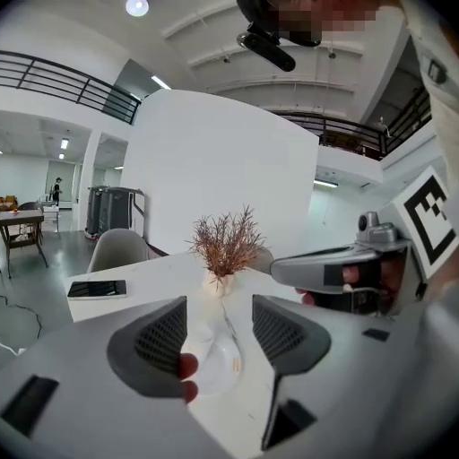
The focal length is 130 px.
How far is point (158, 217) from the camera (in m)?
2.246
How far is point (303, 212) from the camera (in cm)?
126.3
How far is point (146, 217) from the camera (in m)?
2.408
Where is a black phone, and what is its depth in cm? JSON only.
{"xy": [107, 289], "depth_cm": 28.9}
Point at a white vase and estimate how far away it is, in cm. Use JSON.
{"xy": [219, 287], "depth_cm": 39.1}
